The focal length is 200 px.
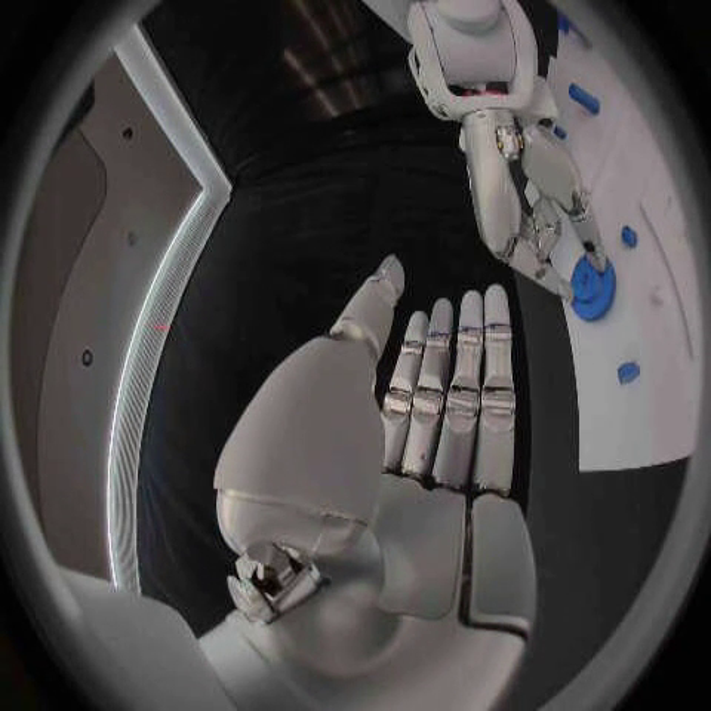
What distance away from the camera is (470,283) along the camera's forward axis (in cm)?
65.2

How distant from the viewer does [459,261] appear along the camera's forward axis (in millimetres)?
698

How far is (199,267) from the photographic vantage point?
1.020 metres

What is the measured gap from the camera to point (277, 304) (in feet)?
2.555

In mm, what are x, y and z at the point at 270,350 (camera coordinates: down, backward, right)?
(-17, -715, -325)

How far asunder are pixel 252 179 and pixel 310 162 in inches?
19.99

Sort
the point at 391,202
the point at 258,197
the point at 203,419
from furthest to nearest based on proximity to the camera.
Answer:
the point at 258,197 > the point at 391,202 > the point at 203,419

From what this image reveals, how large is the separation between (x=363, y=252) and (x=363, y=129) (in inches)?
35.51

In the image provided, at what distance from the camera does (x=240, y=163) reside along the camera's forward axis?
115.6 cm

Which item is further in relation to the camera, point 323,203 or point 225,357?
point 323,203

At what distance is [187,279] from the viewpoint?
1004 millimetres

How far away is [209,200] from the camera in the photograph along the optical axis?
1104 millimetres

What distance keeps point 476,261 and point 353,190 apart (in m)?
0.689

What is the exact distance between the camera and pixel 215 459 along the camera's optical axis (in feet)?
1.998

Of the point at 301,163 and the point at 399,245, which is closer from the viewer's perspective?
the point at 399,245

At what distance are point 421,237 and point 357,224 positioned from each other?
290mm

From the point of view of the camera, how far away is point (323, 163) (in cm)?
111.6

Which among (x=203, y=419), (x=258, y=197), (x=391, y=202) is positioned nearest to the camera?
(x=203, y=419)

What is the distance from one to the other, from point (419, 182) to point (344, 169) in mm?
471

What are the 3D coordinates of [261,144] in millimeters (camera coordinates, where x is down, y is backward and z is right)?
(-1232, -1074, -701)

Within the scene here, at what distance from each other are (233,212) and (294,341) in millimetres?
1109

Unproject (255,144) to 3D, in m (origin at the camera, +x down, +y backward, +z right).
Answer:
(-1.238, -1.065, -0.748)

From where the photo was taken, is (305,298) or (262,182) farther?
(262,182)
